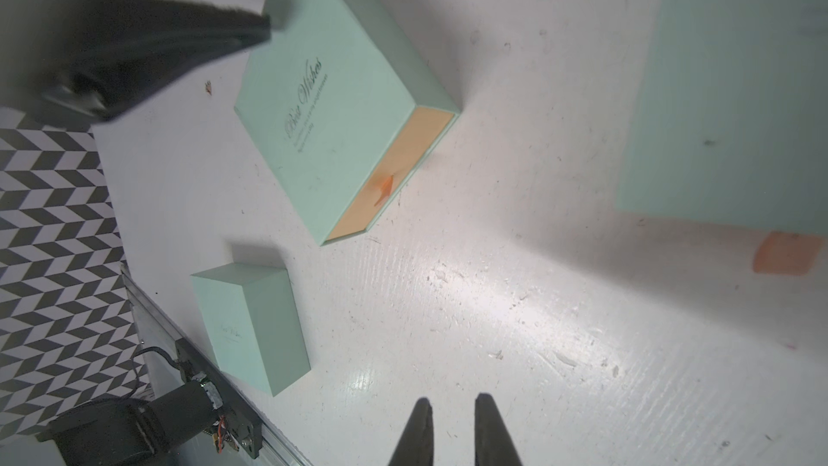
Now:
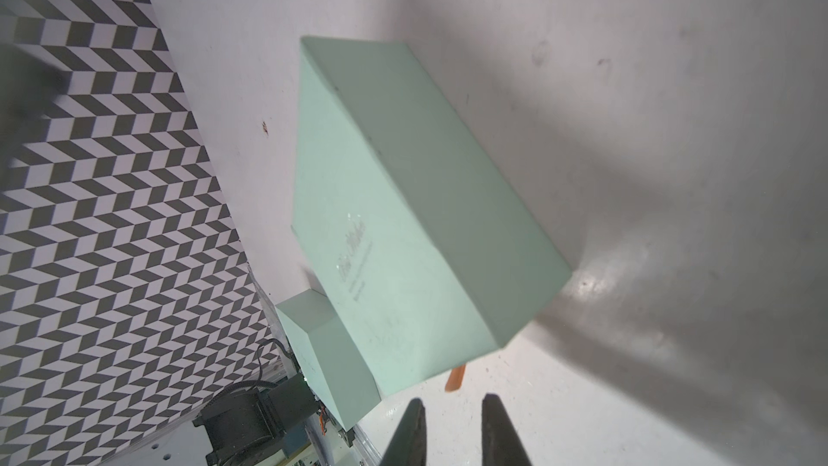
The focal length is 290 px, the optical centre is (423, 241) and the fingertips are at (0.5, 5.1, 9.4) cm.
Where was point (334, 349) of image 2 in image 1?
[266, 308]
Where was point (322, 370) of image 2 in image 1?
[254, 329]
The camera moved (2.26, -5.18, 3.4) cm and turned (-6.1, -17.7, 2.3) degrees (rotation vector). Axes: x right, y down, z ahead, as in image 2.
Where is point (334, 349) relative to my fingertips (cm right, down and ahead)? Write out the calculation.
Same point in image 1: (266, 308)
Lens distortion: small
Corrected for the turn = (266, 308) rotated by (6.1, 17.7, -2.3) degrees = (372, 275)
Shift in y = 275 - 349 = -74 px
Pixels from centre = 275 - 241 = 34 px
Depth = (focal length * move down - pixels from centre * move ahead) / shift = (290 * (-5.18) - 34 * 3.4) / (-74) = (-1502.2 - 115.6) / (-74) = -1617.8 / (-74) = 21.9 cm
Right of the camera ~ -6.8 cm
Down from the camera ~ 7.6 cm
From the fingertips = (right, down, depth) - fingertips = (-6.8, 7.6, 21.9) - (0.5, 5.1, 9.4) = (-7.3, 2.5, 12.5) cm
If I closed now, would that point be between the fingertips? no
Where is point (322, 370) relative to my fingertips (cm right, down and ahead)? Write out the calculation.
Same point in image 1: (254, 329)
Lens distortion: small
Corrected for the turn = (254, 329) rotated by (6.1, 17.7, -2.3) degrees = (364, 292)
Shift in y = 292 - 370 = -78 px
Pixels from centre = 292 - 241 = 51 px
Depth = (focal length * move down - pixels from centre * move ahead) / shift = (290 * (-5.18) - 51 * 3.4) / (-78) = (-1502.2 - 173.4) / (-78) = -1675.6 / (-78) = 21.5 cm
Right of the camera ~ -7.5 cm
Down from the camera ~ 8.9 cm
From the fingertips = (right, down, depth) - fingertips = (-7.5, 8.9, 21.5) - (0.5, 5.1, 9.4) = (-8.0, 3.8, 12.1) cm
If I closed now, would that point be between the fingertips? no
